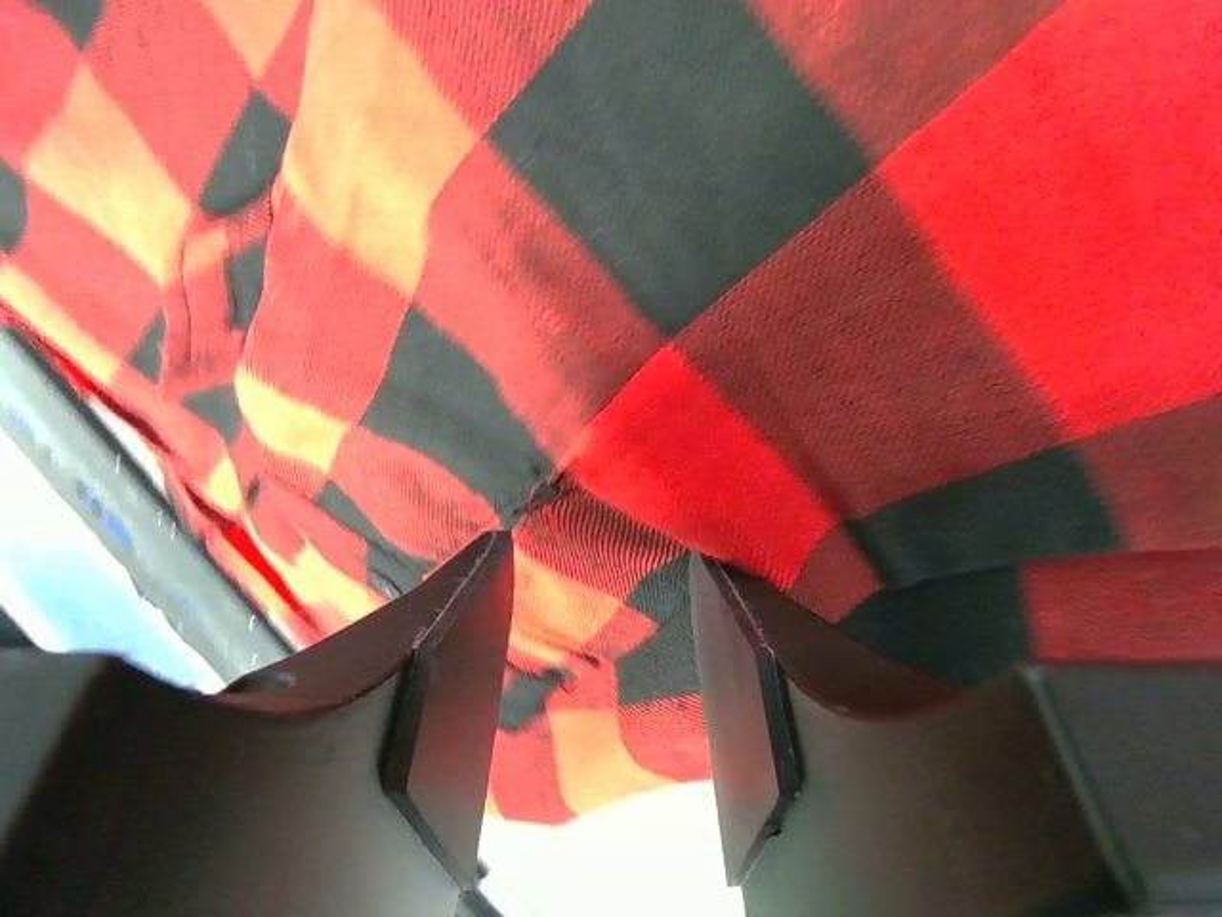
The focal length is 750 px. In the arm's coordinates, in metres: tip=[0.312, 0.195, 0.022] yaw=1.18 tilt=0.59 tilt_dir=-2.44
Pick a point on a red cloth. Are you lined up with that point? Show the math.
Red cloth: pixel (829, 297)
Where the gripper would land: (599, 547)
Offset right in the picture: about 0.035 m
Offset up in the picture: about 0.061 m
Picture right, in the arm's axes = (cos(yaw), sin(yaw)) = (cos(1.18), sin(1.18)) = (0.381, 0.925)
Picture up, in the arm's axes = (-sin(yaw), cos(yaw)) = (-0.925, 0.381)
Move = offset right * picture right + offset up * picture up = 0.035 * (0.381, 0.925) + 0.061 * (-0.925, 0.381) = (-0.043, 0.056) m
New position = tip + move = (0.312, 0.195) + (-0.043, 0.056) = (0.269, 0.251) m
Length of the move = sqrt((-0.043)^2 + 0.056^2) = 0.071 m
Lined up (within 0.02 m)? 0.071 >= 0.02, so no
